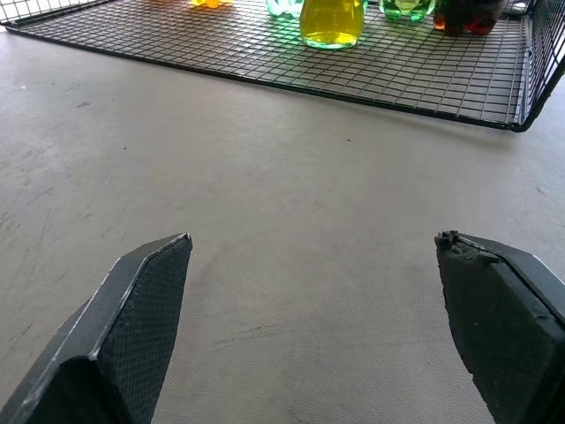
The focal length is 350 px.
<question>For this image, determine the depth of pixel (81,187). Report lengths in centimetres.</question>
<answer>It's about 16.4 cm away.</answer>
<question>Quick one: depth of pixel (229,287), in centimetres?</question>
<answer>About 12.1 cm.</answer>
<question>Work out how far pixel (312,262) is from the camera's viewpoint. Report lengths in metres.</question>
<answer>Looks like 0.128 m.</answer>
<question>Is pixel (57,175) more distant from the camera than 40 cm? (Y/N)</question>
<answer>N</answer>
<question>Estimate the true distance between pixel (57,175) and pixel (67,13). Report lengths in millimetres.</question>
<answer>roughly 338 mm</answer>
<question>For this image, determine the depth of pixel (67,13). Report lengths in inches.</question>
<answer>I'd say 15.7 in.</answer>
